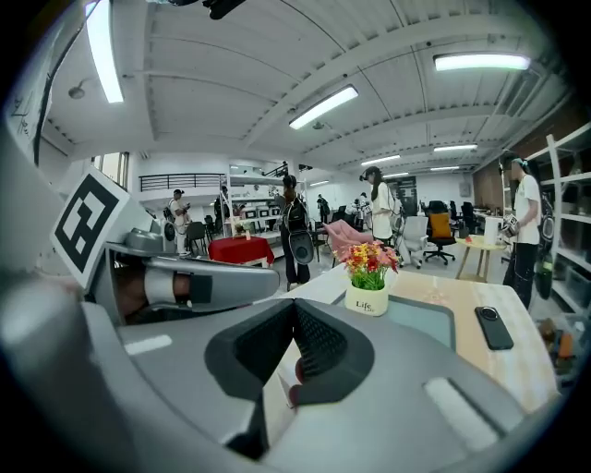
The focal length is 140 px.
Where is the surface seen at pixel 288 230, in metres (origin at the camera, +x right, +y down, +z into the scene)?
(-0.105, -0.014, 1.782)

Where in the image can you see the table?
[425,300]

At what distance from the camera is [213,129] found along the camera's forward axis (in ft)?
7.266

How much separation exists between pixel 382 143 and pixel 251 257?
14.684 ft

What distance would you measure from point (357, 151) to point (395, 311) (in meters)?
4.872

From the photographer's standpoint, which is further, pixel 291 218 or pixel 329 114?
pixel 329 114

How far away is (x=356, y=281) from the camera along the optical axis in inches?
14.20

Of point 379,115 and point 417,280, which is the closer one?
point 417,280

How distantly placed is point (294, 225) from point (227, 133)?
102.21 inches

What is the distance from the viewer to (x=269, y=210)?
3103 millimetres

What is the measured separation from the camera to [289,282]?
1.974 m

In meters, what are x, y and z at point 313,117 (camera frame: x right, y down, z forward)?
(0.258, -1.749, 1.794)

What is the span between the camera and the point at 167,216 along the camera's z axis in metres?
2.586

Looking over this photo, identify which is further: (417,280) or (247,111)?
(247,111)

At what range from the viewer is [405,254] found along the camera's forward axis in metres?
1.971

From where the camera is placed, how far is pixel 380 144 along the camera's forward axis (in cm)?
333.8

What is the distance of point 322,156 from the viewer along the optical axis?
14.248 feet

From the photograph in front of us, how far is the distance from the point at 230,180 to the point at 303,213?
169.5cm
